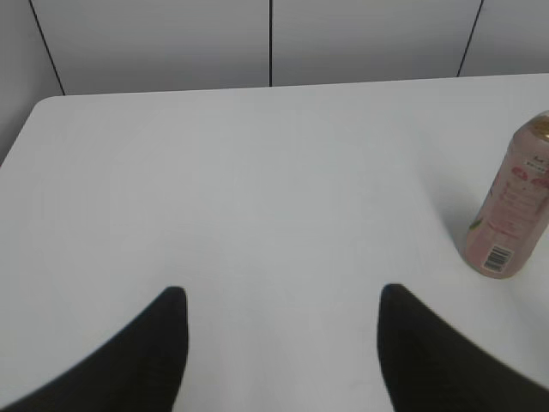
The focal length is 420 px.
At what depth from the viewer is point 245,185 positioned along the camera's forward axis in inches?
20.98

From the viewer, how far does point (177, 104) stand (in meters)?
0.673

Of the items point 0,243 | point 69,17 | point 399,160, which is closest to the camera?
point 0,243

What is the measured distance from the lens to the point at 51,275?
432mm

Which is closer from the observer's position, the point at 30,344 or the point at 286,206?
the point at 30,344

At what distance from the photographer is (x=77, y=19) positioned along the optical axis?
0.708 metres

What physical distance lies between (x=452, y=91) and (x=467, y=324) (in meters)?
0.443

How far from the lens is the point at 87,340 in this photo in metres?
0.381

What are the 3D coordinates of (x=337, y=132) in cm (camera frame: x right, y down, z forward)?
(9.3, -8.7, 61.9)

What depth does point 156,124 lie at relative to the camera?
63.1cm

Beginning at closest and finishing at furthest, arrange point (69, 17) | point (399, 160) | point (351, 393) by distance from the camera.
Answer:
point (351, 393), point (399, 160), point (69, 17)

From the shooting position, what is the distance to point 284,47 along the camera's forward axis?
0.772 meters

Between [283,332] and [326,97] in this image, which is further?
[326,97]

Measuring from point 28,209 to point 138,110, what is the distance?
230mm

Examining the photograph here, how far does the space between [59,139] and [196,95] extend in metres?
0.216

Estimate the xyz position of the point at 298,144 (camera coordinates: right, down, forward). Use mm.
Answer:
(33, -67, 596)

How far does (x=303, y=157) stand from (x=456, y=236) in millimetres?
216

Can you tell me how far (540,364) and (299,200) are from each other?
0.284 m

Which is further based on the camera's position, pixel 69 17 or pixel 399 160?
pixel 69 17

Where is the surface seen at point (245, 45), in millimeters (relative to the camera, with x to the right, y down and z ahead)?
(-52, -262, 760)

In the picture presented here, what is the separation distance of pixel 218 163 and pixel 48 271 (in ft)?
0.772

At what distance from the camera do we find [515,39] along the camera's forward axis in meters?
0.808

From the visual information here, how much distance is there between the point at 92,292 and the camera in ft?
1.370
